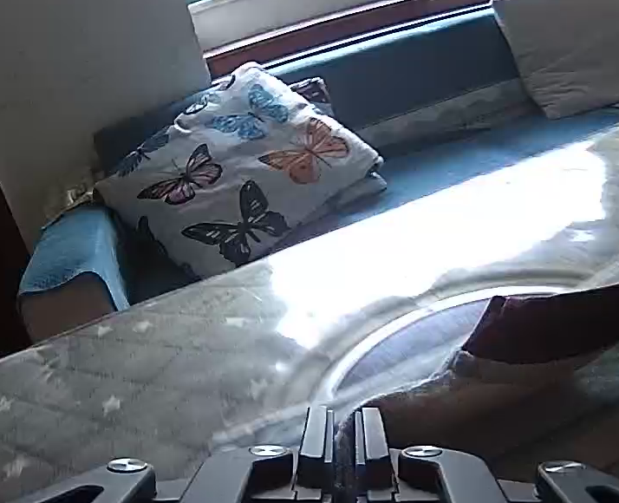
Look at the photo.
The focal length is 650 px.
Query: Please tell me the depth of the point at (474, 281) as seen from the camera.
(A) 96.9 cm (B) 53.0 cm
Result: B
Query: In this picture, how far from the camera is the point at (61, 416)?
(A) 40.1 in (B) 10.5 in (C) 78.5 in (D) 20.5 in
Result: D
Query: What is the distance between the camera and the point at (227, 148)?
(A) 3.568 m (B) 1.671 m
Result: B
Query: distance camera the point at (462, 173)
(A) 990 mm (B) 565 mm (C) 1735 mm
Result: C
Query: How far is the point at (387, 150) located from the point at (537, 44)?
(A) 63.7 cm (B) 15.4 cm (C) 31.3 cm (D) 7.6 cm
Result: A
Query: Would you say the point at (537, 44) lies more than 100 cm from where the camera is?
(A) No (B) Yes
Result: B
